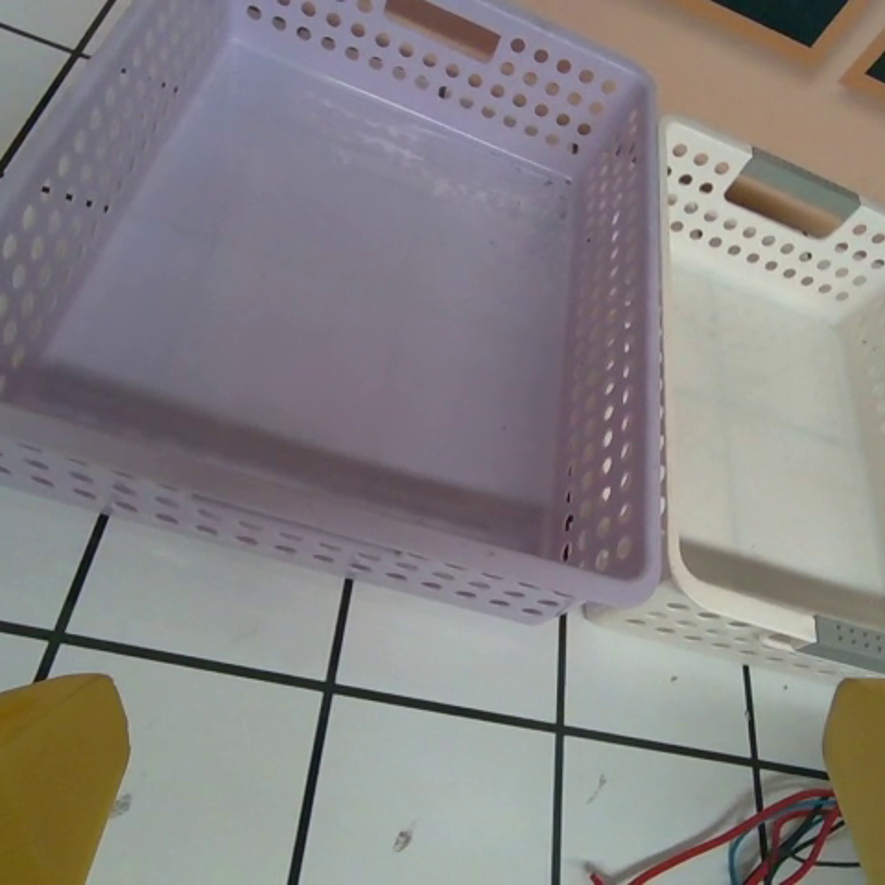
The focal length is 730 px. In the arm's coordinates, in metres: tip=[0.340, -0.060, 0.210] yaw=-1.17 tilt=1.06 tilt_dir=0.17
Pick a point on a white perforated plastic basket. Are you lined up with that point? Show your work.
White perforated plastic basket: pixel (847, 489)
Where the gripper would land, going straight down: (261, 826)
Offset right in the image: about 0.317 m
Offset up in the image: about 0.186 m
Image right, in the arm's axes = (cos(yaw), sin(yaw)) = (cos(-1.17), sin(-1.17)) = (0.390, -0.921)
Image up, in the arm's axes = (-sin(yaw), cos(yaw)) = (0.921, 0.390)
Move = offset right * image right + offset up * image up = 0.317 * (0.390, -0.921) + 0.186 * (0.921, 0.390) = (0.295, -0.219) m
Goal = tip + move = (0.340, -0.060) + (0.295, -0.219) = (0.635, -0.279) m
Distance to move = sqrt(0.295^2 + (-0.219)^2) = 0.367 m
Lined up (within 0.02 m)? 0.367 >= 0.02, so no
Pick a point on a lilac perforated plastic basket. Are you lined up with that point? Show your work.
Lilac perforated plastic basket: pixel (303, 294)
Where the gripper would land, going straight down: (261, 826)
Offset right in the image: about -0.014 m (measured parallel to the ground, though from here the point appears right of the landing spot)
Offset up in the image: about 0.236 m
Image right, in the arm's axes = (cos(yaw), sin(yaw)) = (cos(-1.17), sin(-1.17)) = (0.390, -0.921)
Image up, in the arm's axes = (-sin(yaw), cos(yaw)) = (0.921, 0.390)
Move = offset right * image right + offset up * image up = -0.014 * (0.390, -0.921) + 0.236 * (0.921, 0.390) = (0.212, 0.105) m
Goal = tip + move = (0.340, -0.060) + (0.212, 0.105) = (0.552, 0.045) m
Distance to move = sqrt(0.212^2 + 0.105^2) = 0.237 m
Lined up (within 0.02 m)? 0.237 >= 0.02, so no
